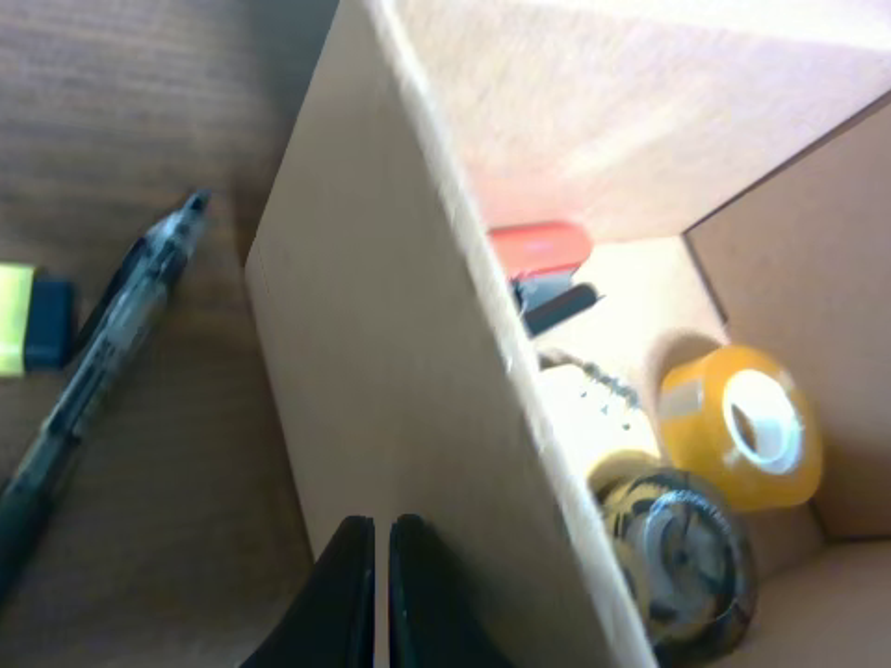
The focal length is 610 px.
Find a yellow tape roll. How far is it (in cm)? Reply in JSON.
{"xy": [739, 435], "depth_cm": 19.6}
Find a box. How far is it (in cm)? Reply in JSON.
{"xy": [739, 130], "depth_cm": 17.7}
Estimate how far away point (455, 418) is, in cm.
8.2
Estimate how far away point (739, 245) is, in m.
0.228
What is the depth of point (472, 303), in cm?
7.7
